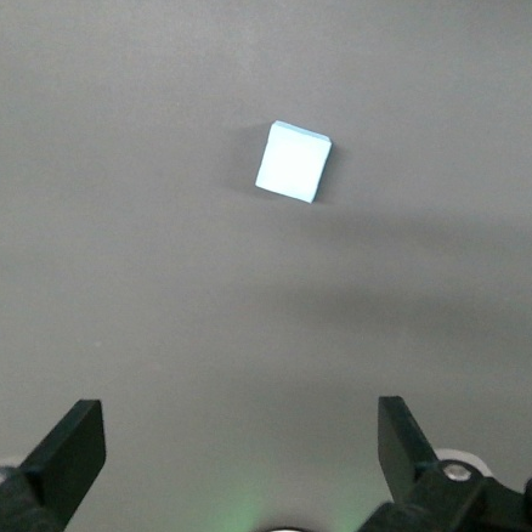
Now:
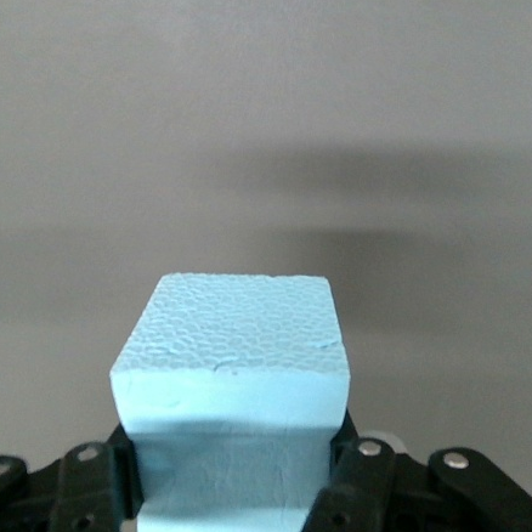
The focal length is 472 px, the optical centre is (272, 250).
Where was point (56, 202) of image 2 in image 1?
[160, 163]
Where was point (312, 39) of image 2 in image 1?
[331, 70]
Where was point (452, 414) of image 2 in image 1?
[415, 336]
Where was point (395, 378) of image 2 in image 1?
[375, 304]
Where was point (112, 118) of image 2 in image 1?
[203, 111]
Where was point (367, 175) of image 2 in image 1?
[361, 158]
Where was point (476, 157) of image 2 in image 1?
[432, 150]
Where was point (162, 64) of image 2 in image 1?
[237, 80]
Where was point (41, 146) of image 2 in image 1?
[156, 126]
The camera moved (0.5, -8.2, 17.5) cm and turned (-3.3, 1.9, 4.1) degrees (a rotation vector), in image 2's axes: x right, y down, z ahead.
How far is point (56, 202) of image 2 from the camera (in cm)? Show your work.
Same point in image 1: (160, 163)
Lens distortion: small
Corrected for the turn = (160, 163) rotated by (3.3, -1.9, -4.1) degrees = (135, 143)
Parallax in x = 135 - 56 = 79 px
Pixels from centre = 135 - 272 = -137 px
Depth = (focal length · move right - pixels from centre · move ahead) / parallax = (472 · 0.5 - (-137) · 17.5) / 79 = (236 - (-2397.5)) / 79 = 2633.5 / 79 = 33.3 cm
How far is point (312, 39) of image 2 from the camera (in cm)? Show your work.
Same point in image 1: (331, 70)
Lens distortion: small
Corrected for the turn = (331, 70) rotated by (3.3, -1.9, -4.1) degrees = (302, 35)
Parallax in x = 302 - 312 = -10 px
Pixels from centre = 302 - 272 = 30 px
Depth = (focal length · move right - pixels from centre · move ahead) / parallax = (472 · 0.5 - 30 · 17.5) / (-10) = (236 - 525) / (-10) = -289 / (-10) = 28.9 cm
